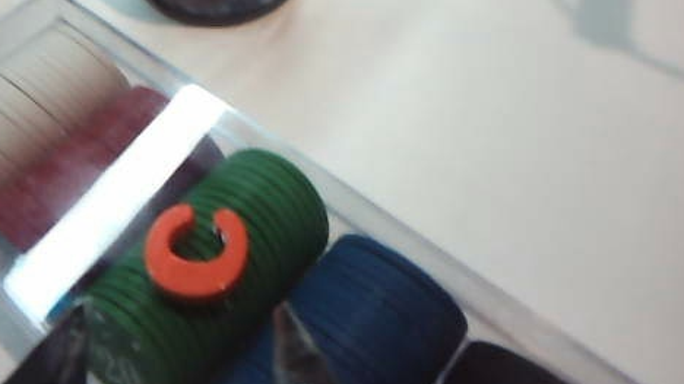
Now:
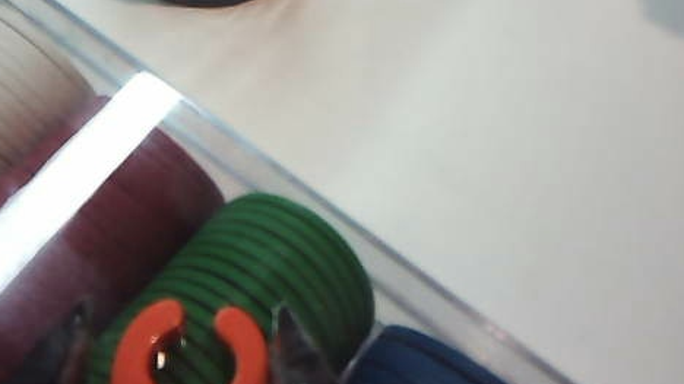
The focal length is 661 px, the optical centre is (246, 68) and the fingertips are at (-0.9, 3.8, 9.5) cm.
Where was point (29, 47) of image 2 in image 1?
[84, 52]
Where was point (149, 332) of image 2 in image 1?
[170, 224]
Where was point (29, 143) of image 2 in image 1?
[84, 119]
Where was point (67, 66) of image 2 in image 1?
[111, 66]
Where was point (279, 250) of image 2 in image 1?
[258, 182]
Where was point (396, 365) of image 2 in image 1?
[350, 261]
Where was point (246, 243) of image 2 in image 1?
[235, 177]
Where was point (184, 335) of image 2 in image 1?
[193, 229]
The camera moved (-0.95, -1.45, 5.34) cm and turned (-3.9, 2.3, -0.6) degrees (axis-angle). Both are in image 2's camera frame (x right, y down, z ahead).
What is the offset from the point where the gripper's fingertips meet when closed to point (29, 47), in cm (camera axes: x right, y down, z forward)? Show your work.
Same point in image 1: (84, 52)
Lens distortion: small
With the camera's turn undone = (84, 52) rotated by (3.9, -2.3, 0.6) degrees = (55, 5)
Disparity in y = 5 − 47 = -42 px
Pixels from centre = 5 − 68 = -63 px
Depth = (focal length × move down − pixels from centre × move ahead) / disparity = (661 × (-1.45) − (-63) × 5.34) / (-42) = (-958.45 − (-336.42)) / (-42) = -622.03 / (-42) = 14.8 cm
Right of the camera = (x − centre x) × depth / focal length = (29 − 246) × 14.8 / 661 = -4.9 cm
Down from the camera = (y − centre y) × depth / focal length = (47 − 68) × 14.8 / 661 = -0.5 cm
From the fingertips = (right, down, depth) − fingertips = (-4.9, -0.5, 14.8) − (-0.9, 3.8, 9.5) = (-4.0, -4.3, 5.3) cm
Between the fingers? no
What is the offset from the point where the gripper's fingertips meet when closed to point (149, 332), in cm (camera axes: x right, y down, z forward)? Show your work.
Same point in image 1: (170, 224)
Lens distortion: small
With the camera's turn undone = (170, 224) rotated by (3.9, -2.3, 0.6) degrees = (143, 177)
Disparity in y = 177 − 332 = -155 px
Pixels from centre = 177 − 68 = 109 px
Depth = (focal length × move down − pixels from centre × move ahead) / disparity = (661 × (-1.45) − 109 × 5.34) / (-155) = (-958.45 − 582.06) / (-155) = -1540.51 / (-155) = 9.9 cm
Right of the camera = (x − centre x) × depth / focal length = (149 − 246) × 9.9 / 661 = -1.5 cm
Down from the camera = (y − centre y) × depth / focal length = (332 − 68) × 9.9 / 661 = 4.0 cm
From the fingertips = (right, down, depth) − fingertips = (-1.5, 4.0, 9.9) − (-0.9, 3.8, 9.5) = (-0.6, 0.2, 0.4) cm
Between the fingers? yes
